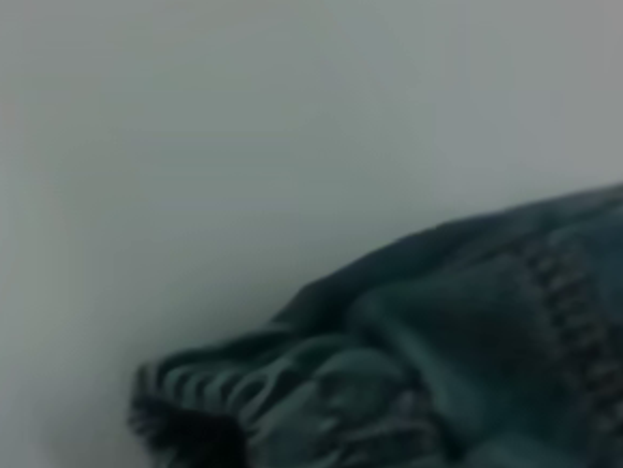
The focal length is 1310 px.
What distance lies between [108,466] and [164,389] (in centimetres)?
2.0

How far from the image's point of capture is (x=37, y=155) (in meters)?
0.304

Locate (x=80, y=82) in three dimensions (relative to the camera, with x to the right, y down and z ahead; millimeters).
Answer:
(-57, -38, 324)

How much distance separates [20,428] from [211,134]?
100 millimetres

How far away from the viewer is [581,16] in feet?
1.324

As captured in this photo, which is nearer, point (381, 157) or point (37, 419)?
point (37, 419)

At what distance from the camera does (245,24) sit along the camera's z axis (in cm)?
35.6

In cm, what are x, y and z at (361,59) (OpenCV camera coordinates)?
(1.3, -4.7, 36.1)

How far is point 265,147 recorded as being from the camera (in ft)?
1.075

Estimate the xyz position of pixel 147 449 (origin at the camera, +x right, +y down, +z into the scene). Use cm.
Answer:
(-3.2, 4.3, 25.7)

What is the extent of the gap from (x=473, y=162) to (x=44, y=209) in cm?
11.5

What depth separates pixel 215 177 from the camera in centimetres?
31.6

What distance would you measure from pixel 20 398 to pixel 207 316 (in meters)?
0.048

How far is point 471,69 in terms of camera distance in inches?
14.63

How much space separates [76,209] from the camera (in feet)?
0.974

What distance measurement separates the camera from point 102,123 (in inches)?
12.49

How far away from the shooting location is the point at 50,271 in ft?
0.930

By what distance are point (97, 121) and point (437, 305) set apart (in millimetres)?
101
